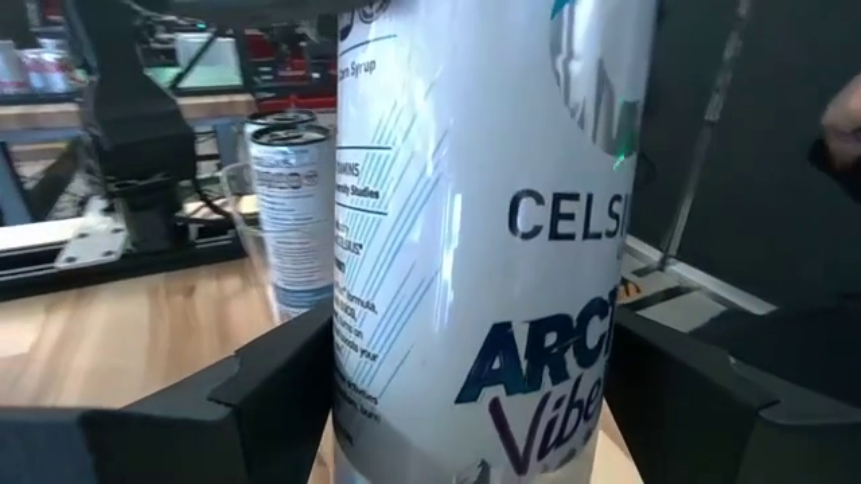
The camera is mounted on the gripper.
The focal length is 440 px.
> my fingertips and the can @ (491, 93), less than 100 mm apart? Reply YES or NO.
YES
